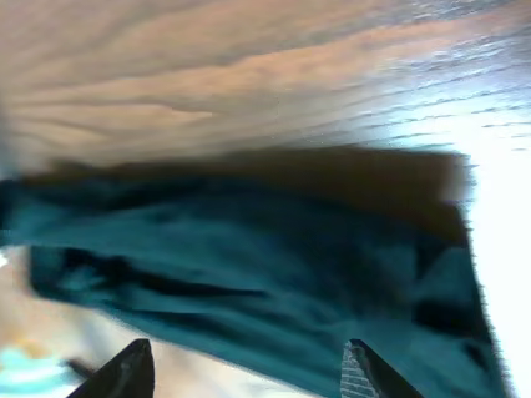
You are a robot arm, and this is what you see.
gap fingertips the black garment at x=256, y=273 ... 0.068 metres
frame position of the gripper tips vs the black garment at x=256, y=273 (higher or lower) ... lower
